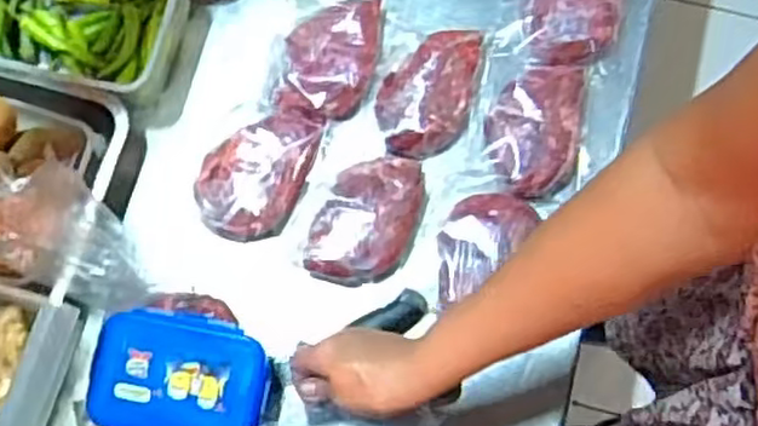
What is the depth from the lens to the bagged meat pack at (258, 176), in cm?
74.9
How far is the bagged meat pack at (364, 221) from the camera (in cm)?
73.5
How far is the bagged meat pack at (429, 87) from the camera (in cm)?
76.6
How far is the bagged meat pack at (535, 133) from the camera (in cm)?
75.4
